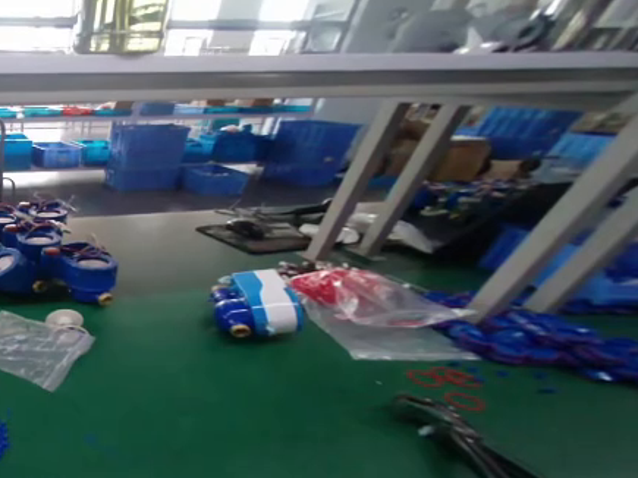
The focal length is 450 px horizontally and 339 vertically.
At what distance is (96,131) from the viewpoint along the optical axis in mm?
5250

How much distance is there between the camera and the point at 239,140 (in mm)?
6681

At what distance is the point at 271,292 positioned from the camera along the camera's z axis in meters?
0.814

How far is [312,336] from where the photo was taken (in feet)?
2.912

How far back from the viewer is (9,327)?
1.880ft

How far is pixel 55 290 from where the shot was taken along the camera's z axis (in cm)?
72.8

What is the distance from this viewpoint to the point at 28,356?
20.92 inches

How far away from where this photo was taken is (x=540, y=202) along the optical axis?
4.723 feet
